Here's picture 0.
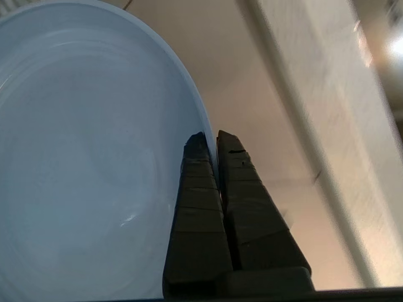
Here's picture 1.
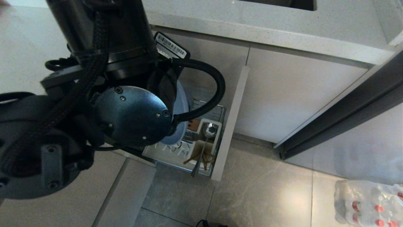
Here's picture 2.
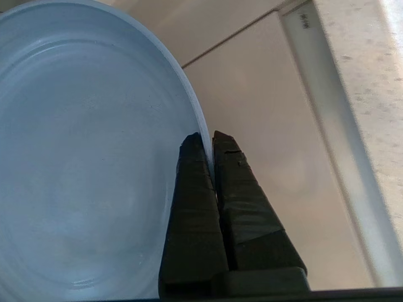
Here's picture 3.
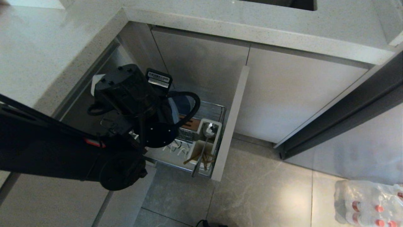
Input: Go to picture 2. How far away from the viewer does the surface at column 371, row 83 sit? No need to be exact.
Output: 21cm
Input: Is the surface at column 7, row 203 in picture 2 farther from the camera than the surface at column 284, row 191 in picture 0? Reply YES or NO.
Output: NO
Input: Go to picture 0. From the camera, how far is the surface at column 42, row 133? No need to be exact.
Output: 20cm
